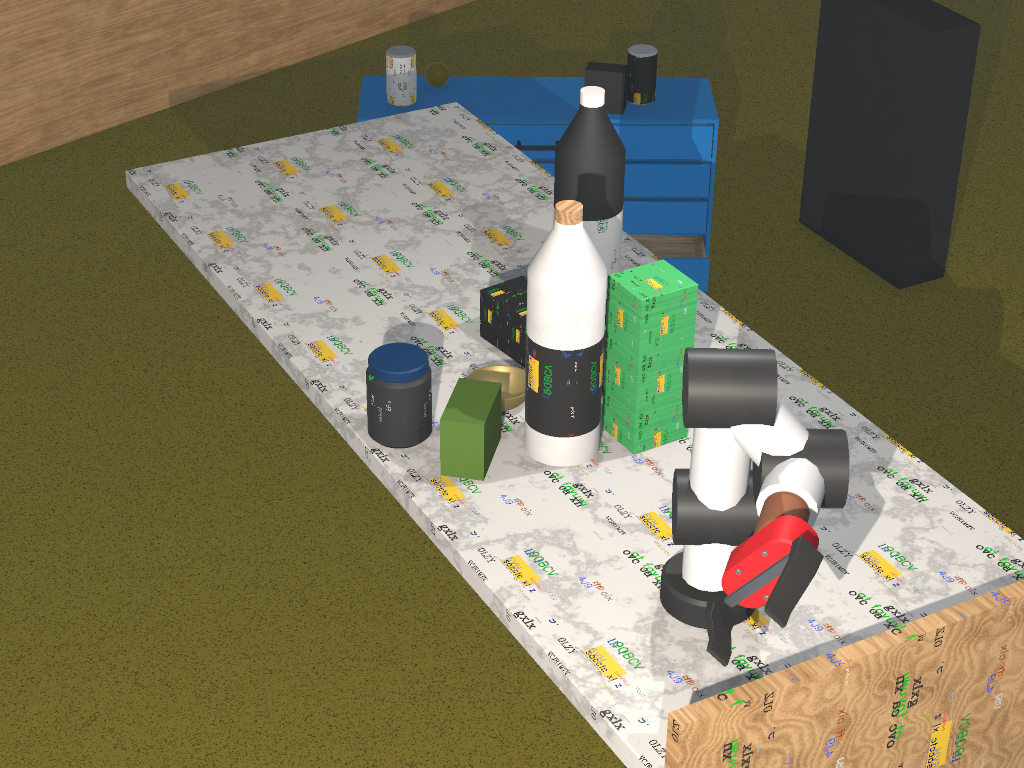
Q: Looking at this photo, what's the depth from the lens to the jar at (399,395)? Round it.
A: approximately 2.2 meters
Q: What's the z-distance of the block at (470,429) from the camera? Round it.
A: approximately 2.2 meters
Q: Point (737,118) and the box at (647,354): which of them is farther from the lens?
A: point (737,118)
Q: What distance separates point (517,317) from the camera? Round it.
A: approximately 2.4 meters
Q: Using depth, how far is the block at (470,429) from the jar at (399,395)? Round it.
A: approximately 0.1 meters
